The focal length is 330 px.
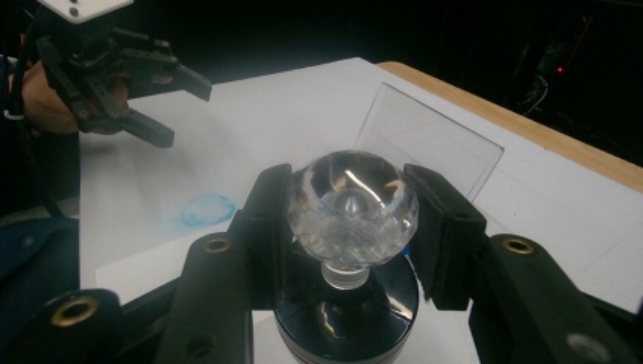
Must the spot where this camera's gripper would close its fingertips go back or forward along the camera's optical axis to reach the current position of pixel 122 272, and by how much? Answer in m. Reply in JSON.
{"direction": "forward", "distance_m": 0.140}

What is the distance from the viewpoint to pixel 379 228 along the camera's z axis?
0.074 metres

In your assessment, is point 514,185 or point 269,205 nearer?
point 269,205

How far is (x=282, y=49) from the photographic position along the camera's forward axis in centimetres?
131.4

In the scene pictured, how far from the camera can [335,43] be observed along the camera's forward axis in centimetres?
144.6

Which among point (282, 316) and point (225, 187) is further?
point (225, 187)

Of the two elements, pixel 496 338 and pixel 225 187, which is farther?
pixel 225 187

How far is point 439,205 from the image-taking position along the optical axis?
7.9 cm

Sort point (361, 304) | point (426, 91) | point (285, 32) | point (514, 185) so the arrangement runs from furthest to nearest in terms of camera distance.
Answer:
1. point (285, 32)
2. point (426, 91)
3. point (514, 185)
4. point (361, 304)

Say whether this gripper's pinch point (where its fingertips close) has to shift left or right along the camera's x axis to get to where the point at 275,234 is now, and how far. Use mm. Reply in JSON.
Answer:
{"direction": "left", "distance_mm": 19}

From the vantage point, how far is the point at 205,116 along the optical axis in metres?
0.459

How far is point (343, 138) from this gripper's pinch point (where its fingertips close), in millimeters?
312

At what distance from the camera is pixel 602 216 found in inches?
12.22

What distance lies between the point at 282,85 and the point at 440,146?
34.4 centimetres

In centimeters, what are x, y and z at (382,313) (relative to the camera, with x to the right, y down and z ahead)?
(1.7, 3.6, 9.0)

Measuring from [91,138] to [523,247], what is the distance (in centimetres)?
47.2

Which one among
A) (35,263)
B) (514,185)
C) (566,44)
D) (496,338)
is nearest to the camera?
(496,338)

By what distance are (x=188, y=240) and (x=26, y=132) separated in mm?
210

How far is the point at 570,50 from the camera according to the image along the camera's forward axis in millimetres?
1668

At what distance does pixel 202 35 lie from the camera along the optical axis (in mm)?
1107

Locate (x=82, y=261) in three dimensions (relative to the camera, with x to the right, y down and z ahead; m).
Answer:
(-0.190, 0.064, 0.260)

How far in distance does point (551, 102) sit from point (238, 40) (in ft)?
5.444

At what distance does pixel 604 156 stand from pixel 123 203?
0.571m

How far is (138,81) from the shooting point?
1.108ft

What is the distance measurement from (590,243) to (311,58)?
130.0 cm

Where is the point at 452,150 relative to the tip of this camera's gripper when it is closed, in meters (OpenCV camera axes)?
(0.098, -0.031, 0.154)

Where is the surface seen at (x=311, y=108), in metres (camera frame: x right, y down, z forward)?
(-0.013, -0.107, 0.484)
